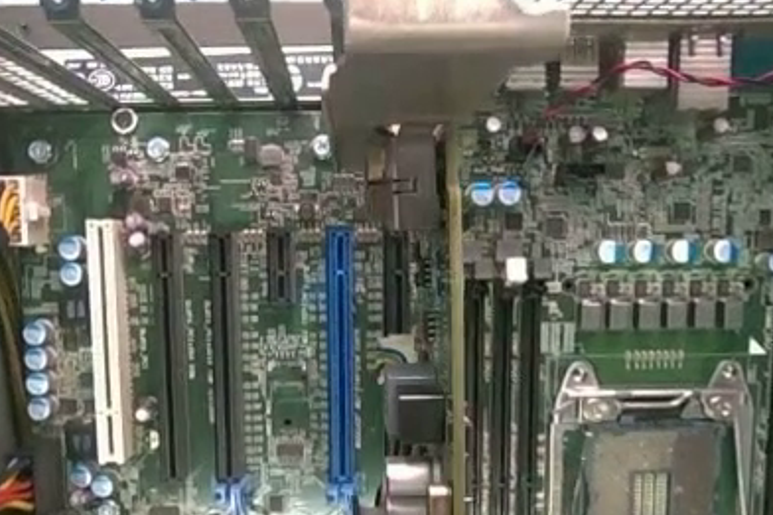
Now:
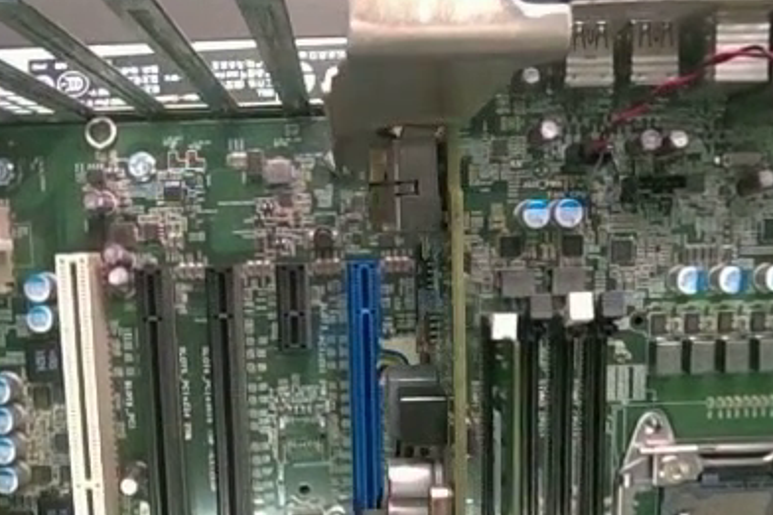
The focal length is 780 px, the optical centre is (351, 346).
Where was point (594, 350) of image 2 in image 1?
[529, 308]
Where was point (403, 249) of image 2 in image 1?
[373, 222]
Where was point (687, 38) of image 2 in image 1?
[609, 52]
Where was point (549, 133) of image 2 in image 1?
[493, 127]
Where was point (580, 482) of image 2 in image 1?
[518, 420]
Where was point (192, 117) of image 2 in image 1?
[200, 109]
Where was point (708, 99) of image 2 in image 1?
[628, 102]
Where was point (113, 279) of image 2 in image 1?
[133, 242]
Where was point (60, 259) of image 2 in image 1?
[90, 224]
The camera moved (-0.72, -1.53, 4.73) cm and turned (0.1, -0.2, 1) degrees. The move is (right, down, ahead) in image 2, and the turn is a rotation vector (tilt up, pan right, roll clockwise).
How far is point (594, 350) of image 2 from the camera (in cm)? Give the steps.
In image 1: (529, 308)
Lens distortion: small
Without the rotation = (529, 308) rotated by (-0.1, 0.2, -1) degrees = (531, 306)
Shift in x = 531 - 594 = -63 px
Pixels from centre = 531 - 351 = 180 px
Depth = (focal length * move right - pixels from centre * move ahead) / shift = (780 * (-0.72) - 180 * 4.73) / (-63) = (-561.6 - 851.4) / (-63) = -1413 / (-63) = 22.4 cm
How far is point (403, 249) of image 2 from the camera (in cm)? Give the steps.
In image 1: (373, 222)
Lens distortion: small
Without the rotation = (373, 222) rotated by (-0.1, 0.2, -1) degrees = (374, 223)
Shift in x = 374 - 403 = -29 px
Pixels from centre = 374 - 351 = 23 px
Depth = (focal length * move right - pixels from centre * move ahead) / shift = (780 * (-0.72) - 23 * 4.73) / (-29) = (-561.6 - 108.79) / (-29) = -670.39 / (-29) = 23.1 cm
